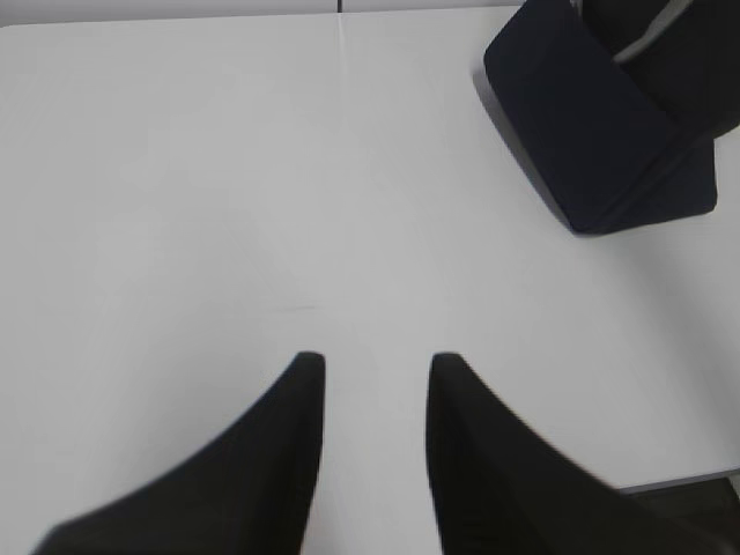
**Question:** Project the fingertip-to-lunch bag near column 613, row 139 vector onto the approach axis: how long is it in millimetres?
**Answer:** 341

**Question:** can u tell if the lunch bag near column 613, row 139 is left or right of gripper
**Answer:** right

